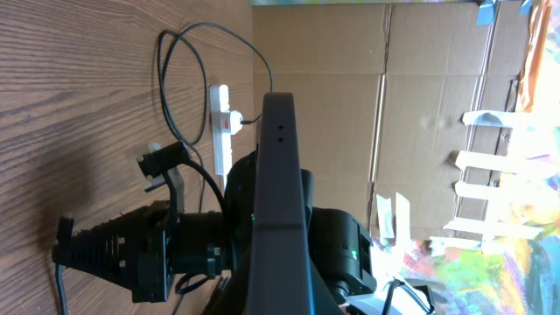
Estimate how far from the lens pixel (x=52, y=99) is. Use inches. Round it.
10
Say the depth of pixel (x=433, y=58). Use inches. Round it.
36
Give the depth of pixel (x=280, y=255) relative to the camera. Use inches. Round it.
3
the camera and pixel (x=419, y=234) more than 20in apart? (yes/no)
yes
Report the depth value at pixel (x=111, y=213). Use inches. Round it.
13
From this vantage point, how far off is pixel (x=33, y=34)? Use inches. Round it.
9
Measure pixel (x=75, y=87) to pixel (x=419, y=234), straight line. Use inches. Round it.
45
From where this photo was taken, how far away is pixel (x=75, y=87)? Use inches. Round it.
11
